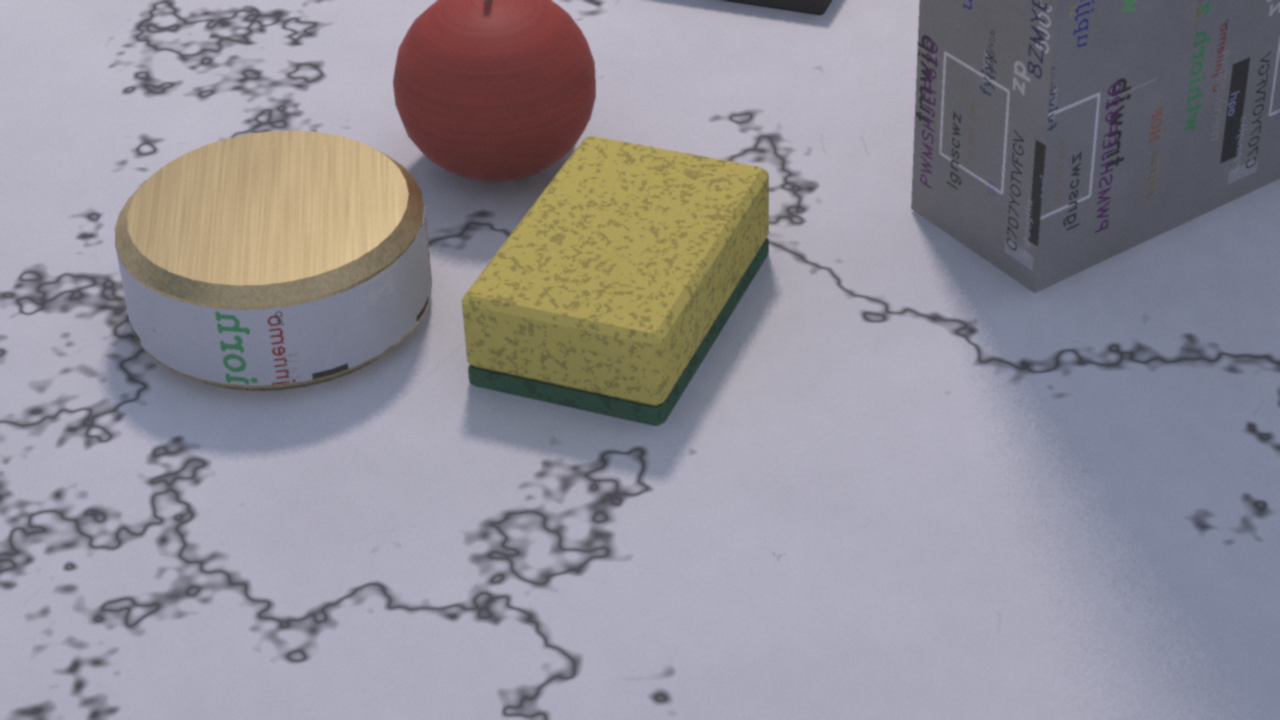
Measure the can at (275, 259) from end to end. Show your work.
Physical span ≈ 8.2 cm
Endpoints: (122, 279), (427, 241)
Span in pixels = √((427 - 122)² + (279 - 241)²) = 307 px
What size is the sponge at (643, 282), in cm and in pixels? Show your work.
Physical span ≈ 7.0 cm
Endpoints: (498, 250), (737, 303)
Span in pixels = √((737 - 498)² + (303 - 250)²) = 245 px
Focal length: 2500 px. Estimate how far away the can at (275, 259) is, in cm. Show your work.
Depth = focal length × physical span / span in pixels = 2500 × 8.2 / 307 = 66.8 cm
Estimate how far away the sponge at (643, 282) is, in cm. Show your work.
Depth = focal length × physical span / span in pixels = 2500 × 7.0 / 245 = 71.4 cm
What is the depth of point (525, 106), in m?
0.720
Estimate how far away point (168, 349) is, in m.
0.673
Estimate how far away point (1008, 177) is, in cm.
68.9
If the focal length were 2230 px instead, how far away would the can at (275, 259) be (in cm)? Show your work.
Depth = focal length × physical span / span in pixels = 2230 × 8.2 / 307 = 59.6 cm
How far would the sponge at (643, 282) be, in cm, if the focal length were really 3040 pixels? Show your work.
Depth = focal length × physical span / span in pixels = 3040 × 7.0 / 245 = 86.9 cm
